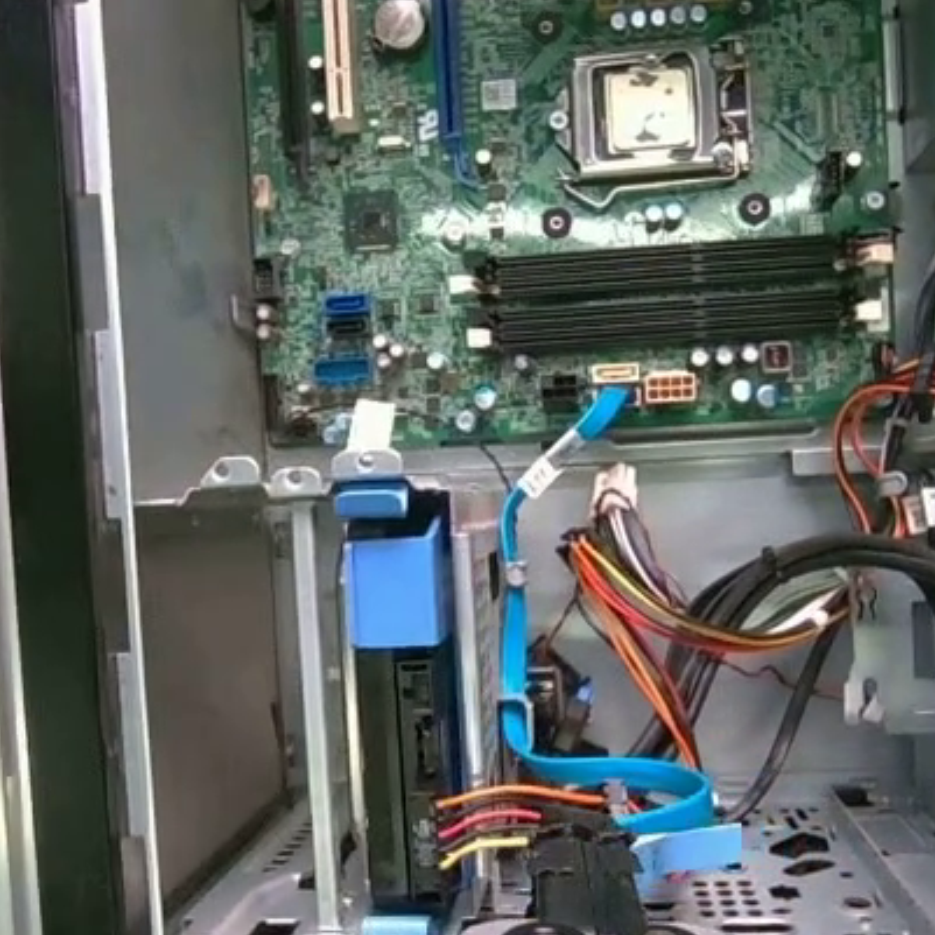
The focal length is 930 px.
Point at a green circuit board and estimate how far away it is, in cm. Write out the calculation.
Location: (385, 213)
Edges: (255, 200), (891, 200)
Size in pixels = 891 - 255 = 636 px
True size ~ 24.6 cm
Distance from the camera = focal length * true size / size in pixels = 930 * 24.6 / 636 = 36.0 cm
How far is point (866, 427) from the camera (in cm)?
35.5
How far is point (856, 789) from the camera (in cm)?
37.1
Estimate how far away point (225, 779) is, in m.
0.317
